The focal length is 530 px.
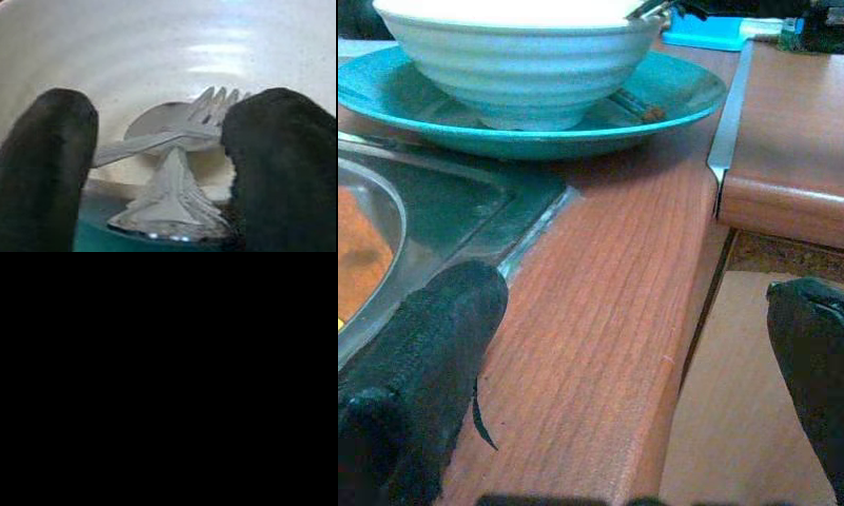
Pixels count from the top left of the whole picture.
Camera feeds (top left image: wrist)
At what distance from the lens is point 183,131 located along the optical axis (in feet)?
0.723

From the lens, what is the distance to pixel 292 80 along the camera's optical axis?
22.2cm

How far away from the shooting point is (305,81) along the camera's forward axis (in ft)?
0.715

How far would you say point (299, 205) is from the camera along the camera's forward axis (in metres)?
0.074

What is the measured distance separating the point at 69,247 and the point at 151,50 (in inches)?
7.18

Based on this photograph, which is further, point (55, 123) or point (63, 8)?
point (63, 8)

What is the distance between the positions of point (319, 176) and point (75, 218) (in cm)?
3.4

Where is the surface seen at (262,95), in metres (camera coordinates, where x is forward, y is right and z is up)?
(0.104, 0.018, 0.006)

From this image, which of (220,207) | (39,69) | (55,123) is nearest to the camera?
(55,123)

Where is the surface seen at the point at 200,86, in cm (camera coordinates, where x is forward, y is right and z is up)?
(24.2, 1.4, 1.8)

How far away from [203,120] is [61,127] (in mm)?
142

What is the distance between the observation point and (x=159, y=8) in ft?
0.804

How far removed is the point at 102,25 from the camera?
23.9cm

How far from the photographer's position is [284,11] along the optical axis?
0.745 feet

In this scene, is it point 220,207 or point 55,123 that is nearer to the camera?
point 55,123

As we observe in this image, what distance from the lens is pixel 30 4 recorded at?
21.8 centimetres

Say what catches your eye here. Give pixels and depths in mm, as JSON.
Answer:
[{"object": "metal fork", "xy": [179, 123], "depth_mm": 227}]
